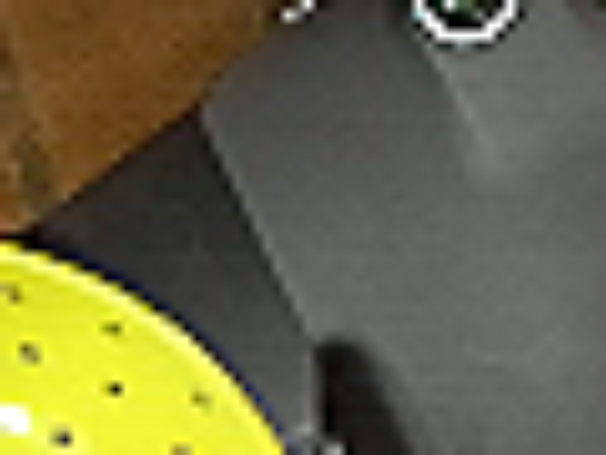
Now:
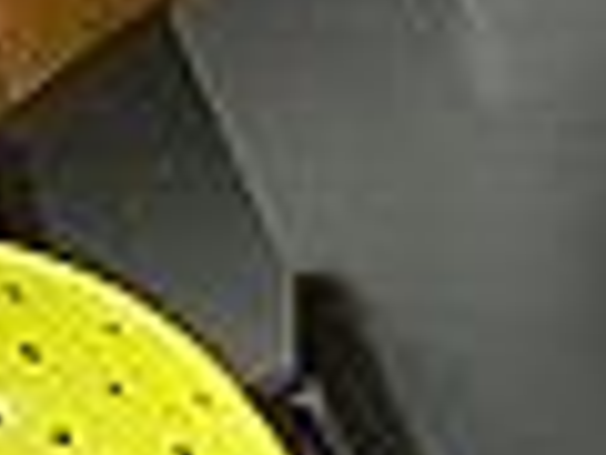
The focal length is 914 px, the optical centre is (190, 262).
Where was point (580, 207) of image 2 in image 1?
[568, 273]
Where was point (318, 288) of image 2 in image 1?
[338, 355]
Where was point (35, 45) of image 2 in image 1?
[82, 152]
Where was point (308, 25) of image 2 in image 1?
[321, 121]
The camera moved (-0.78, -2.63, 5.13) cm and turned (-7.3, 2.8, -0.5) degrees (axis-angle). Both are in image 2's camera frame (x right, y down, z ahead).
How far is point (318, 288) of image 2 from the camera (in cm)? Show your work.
Same point in image 1: (338, 355)
Lens distortion: small
Corrected for the turn = (338, 355) rotated by (7.3, -2.8, 0.5) degrees = (292, 239)
Shift in y = 239 - 288 = -49 px
Pixels from centre = 239 - 262 = -23 px
Depth = (focal length × move down - pixels from centre × move ahead) / shift = (914 × (-2.63) - (-23) × 5.13) / (-49) = (-2403.82 - (-117.99)) / (-49) = -2285.83 / (-49) = 46.6 cm
